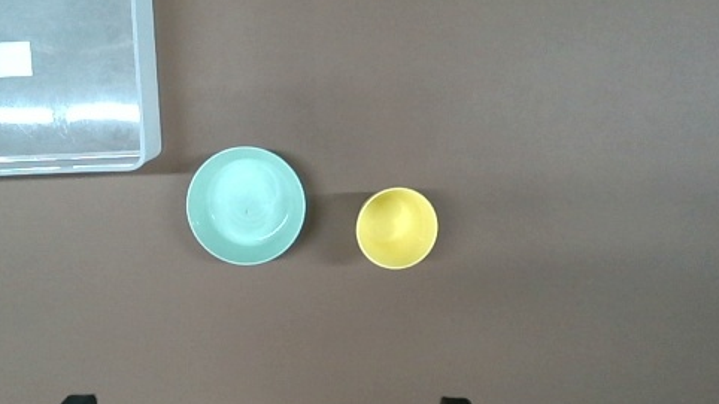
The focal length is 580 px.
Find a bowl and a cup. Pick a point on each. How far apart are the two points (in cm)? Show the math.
Bowl: at (248, 206), depth ≈ 62.5 cm
Cup: at (397, 228), depth ≈ 60.7 cm
Offset in the image plane ≈ 16.0 cm
Depth offset = 62.5 − 60.7 = 1.8 cm
Straight-line distance = √(offset in the image plane² + depth offset²) = √(16.0² + 1.8²) = 16.1 cm
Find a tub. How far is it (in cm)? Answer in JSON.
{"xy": [63, 29], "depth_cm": 60.4}
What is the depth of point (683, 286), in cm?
63.2
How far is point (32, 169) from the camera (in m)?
0.577
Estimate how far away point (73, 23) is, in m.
0.604
